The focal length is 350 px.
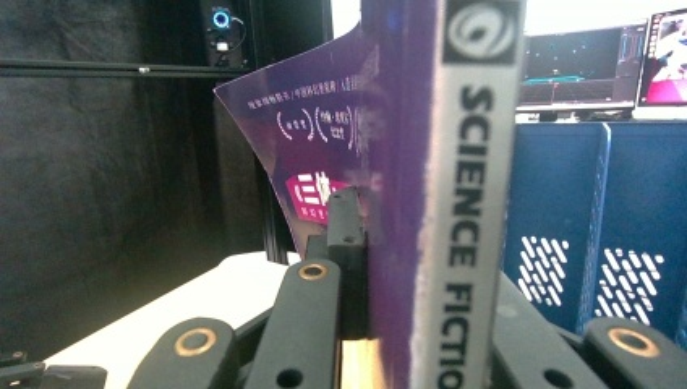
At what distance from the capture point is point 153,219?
1309mm

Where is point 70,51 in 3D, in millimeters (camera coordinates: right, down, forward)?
(-799, -425, 1027)

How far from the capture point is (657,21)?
142.3 cm

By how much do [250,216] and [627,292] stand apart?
154.0cm

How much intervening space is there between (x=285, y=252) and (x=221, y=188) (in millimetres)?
448

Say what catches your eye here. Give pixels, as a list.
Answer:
- book [422,201]

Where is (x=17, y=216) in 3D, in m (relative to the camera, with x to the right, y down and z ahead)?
(-0.915, 0.059, 0.983)

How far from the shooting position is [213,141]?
1.515m

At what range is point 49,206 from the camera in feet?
3.398

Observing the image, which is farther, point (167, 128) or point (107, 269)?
point (167, 128)

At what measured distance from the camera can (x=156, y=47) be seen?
124.9 cm

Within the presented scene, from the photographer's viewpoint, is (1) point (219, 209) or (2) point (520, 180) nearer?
(2) point (520, 180)

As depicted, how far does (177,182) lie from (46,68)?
1.797ft

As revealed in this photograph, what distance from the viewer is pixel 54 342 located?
1077mm

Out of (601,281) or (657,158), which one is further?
(601,281)

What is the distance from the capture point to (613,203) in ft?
1.211

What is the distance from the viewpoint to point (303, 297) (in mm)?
66

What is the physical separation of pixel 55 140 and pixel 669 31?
224.4cm
